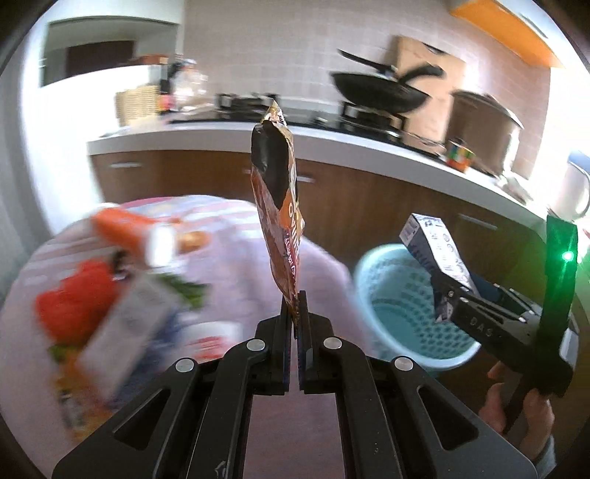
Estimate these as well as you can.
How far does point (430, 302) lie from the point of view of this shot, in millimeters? Its depth is about 441 mm.
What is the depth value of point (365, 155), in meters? About 0.393 m.
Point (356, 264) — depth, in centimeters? Estimated at 57.9 cm.
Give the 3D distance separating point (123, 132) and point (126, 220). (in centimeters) Just about 50.6 cm.
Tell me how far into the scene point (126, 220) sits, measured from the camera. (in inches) I'd estimate 8.0 in.
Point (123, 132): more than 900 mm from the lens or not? no
